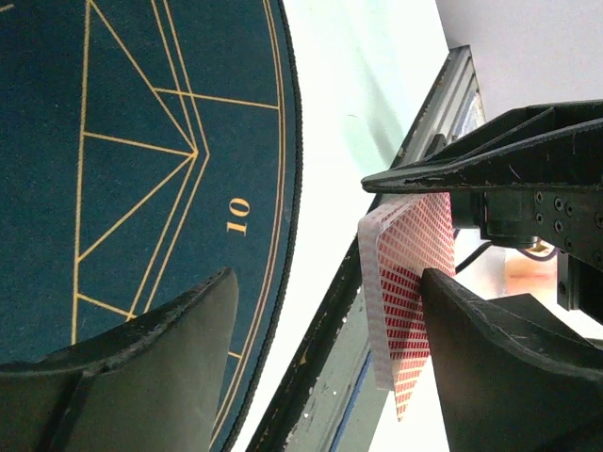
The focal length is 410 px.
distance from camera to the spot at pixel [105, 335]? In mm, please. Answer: 90 mm
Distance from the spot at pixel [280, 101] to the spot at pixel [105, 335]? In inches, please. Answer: 8.9 in
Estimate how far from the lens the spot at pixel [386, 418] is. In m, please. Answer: 0.415 m
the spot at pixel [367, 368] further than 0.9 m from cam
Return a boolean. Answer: false
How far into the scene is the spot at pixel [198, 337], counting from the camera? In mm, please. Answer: 108 mm
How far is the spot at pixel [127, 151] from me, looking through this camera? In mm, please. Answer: 204 mm
